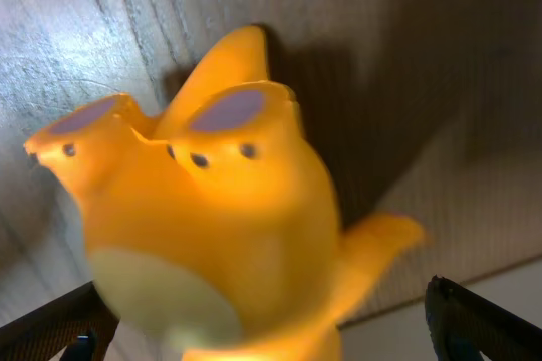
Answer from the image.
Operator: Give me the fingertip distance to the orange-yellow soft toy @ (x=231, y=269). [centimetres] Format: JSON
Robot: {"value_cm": 3.5}
